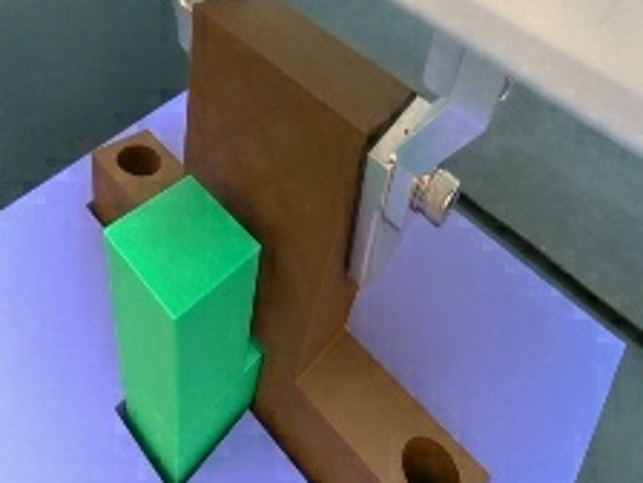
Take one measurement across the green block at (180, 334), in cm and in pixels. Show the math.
Actual span ≈ 3.7 cm
Edges: (120, 342), (248, 326)
Apparent span = √((248 - 120)² + (342 - 326)²) = 129 px
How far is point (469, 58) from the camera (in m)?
0.088
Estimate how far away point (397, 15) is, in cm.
32.3
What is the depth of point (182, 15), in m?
0.134
